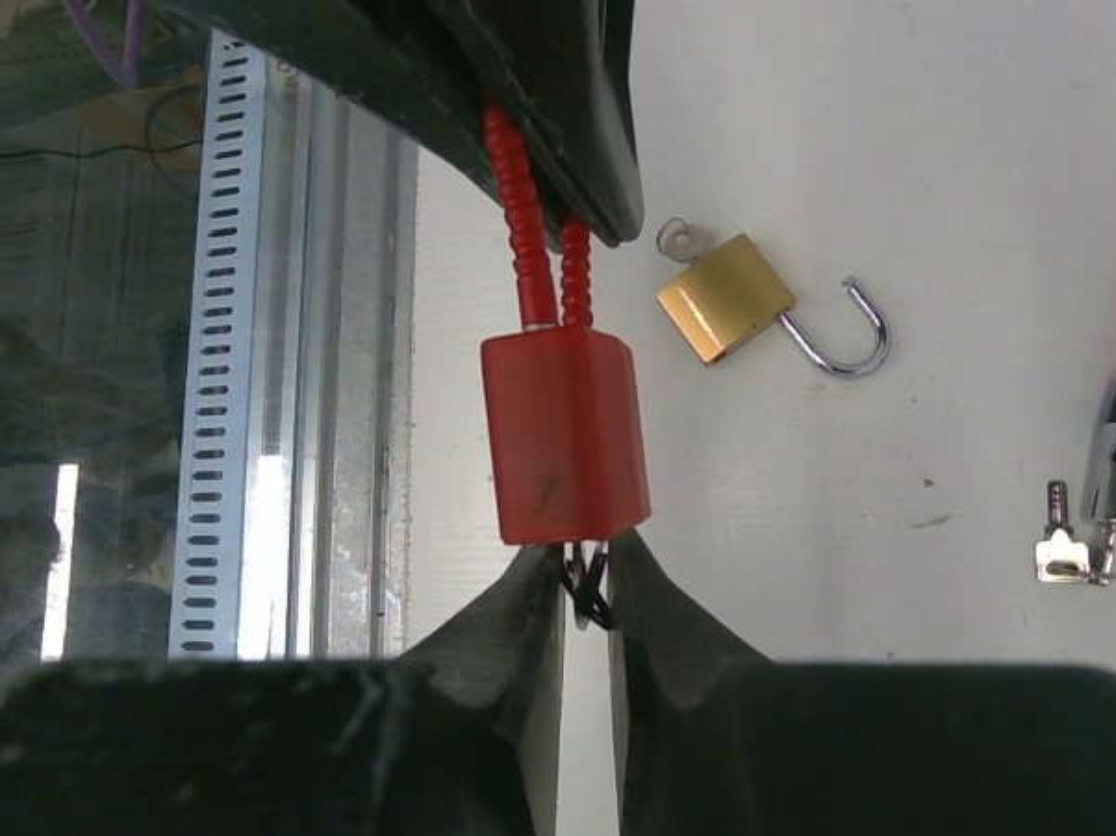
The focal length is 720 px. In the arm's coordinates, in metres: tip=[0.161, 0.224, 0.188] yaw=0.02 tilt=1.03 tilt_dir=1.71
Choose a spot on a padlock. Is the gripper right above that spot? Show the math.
Padlock: at (727, 297)
Going straight down, the gripper lands at: (588, 535)
Gap right in the image ≈ 0.029 m
Gap up in the image ≈ 0.105 m
Image right, in the arm's axes = (cos(yaw), sin(yaw)) = (cos(0.02), sin(0.02)) = (1.000, 0.020)
Image up, in the arm's axes = (-sin(yaw), cos(yaw)) = (-0.020, 1.000)
Move = gap right × image right + gap up × image up = 0.029 × (1.000, 0.020) + 0.105 × (-0.020, 1.000) = (0.027, 0.106) m
Goal = tip + move = (0.161, 0.224) + (0.027, 0.106) = (0.188, 0.330) m
Length of the move = √(0.027² + 0.106²) = 0.109 m
Lined up (within 0.02 m)? 0.109 ≥ 0.02, so no
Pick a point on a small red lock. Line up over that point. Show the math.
Small red lock: at (562, 393)
Going straight down, the gripper lands at: (588, 535)
Gap right in the image ≈ 0.005 m, after correcting for the viewing angle (in raw pixels, the point is left of the landing spot)
Gap up in the image ≈ 0.020 m
Image right, in the arm's axes = (cos(yaw), sin(yaw)) = (cos(0.02), sin(0.02)) = (1.000, 0.020)
Image up, in the arm's axes = (-sin(yaw), cos(yaw)) = (-0.020, 1.000)
Move = gap right × image right + gap up × image up = 0.005 × (1.000, 0.020) + 0.020 × (-0.020, 1.000) = (0.005, 0.020) m
Goal = tip + move = (0.161, 0.224) + (0.005, 0.020) = (0.166, 0.244) m
Length of the move = √(0.005² + 0.020²) = 0.021 m
Lined up before the move (within 0.02 m)? 0.021 ≥ 0.02, so no
